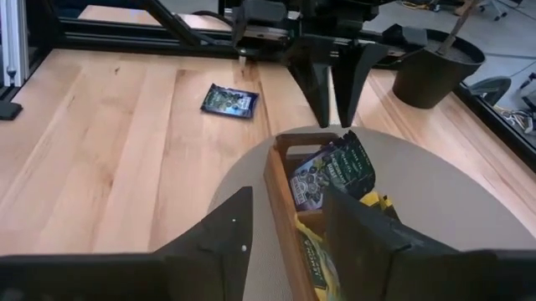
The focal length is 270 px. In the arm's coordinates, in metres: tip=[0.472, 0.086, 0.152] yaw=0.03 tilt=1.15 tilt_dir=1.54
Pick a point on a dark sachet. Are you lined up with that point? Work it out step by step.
Dark sachet: pixel (330, 170)
Spot straight below the gripper: below the picture
Error right in the picture ≈ 0.066 m
Error up in the picture ≈ 0.113 m
Picture right, in the arm's axes = (cos(yaw), sin(yaw)) = (cos(0.03), sin(0.03)) = (1.000, 0.030)
Picture up, in the arm's axes = (-sin(yaw), cos(yaw)) = (-0.030, 1.000)
Move = error right · picture right + error up · picture up = 0.066 · (1.000, 0.030) + 0.113 · (-0.030, 1.000) = (0.063, 0.115) m
Target = tip + move = (0.472, 0.086) + (0.063, 0.115) = (0.535, 0.201) m
Distance to move = √(0.063² + 0.115²) = 0.131 m
Lined up (within 0.02 m)? 0.131 ≥ 0.02, so no
